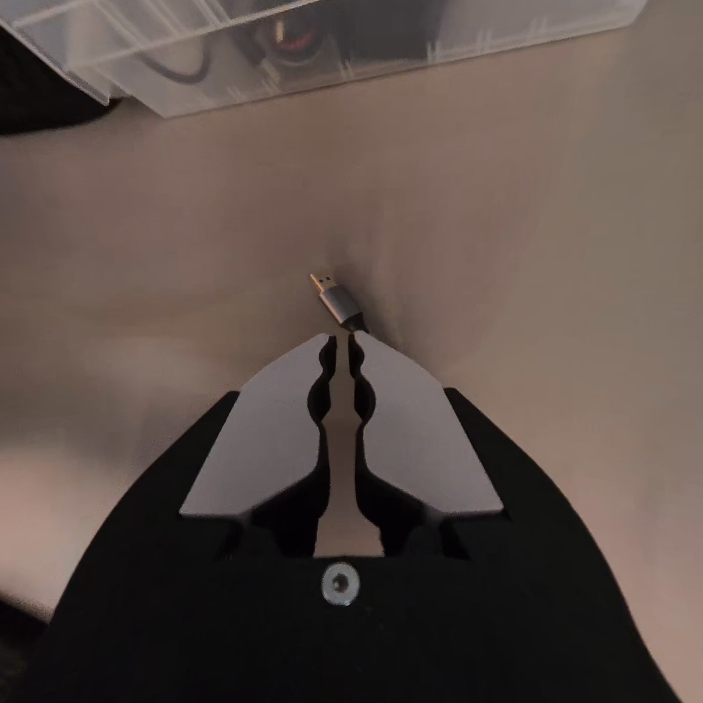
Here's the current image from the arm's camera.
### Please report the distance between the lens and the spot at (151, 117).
roughly 22.7 cm

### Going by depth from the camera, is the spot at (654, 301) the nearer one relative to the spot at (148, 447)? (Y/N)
Y

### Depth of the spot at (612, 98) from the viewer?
roughly 15.4 cm

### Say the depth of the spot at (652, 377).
roughly 14.8 cm

